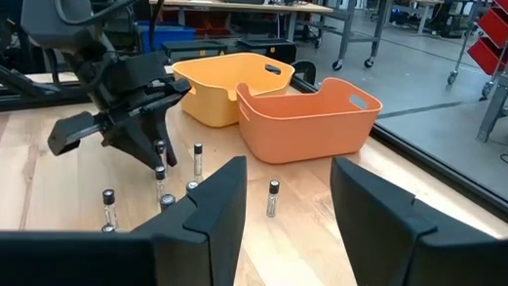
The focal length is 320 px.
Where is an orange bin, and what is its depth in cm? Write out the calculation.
Pixel: (295, 126)
Opposite edges: (239, 125), (377, 116)
Apparent size = √((377 - 239)² + (125 - 116)²) = 138 px
Real size ≈ 19.7 cm
Depth = focal length × real size / apparent size = 320 × 19.7 / 138 = 45.7 cm
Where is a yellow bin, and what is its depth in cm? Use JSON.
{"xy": [214, 74], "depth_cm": 62.8}
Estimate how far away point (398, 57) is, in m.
4.679
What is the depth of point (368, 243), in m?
0.078
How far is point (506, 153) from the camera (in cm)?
234.6
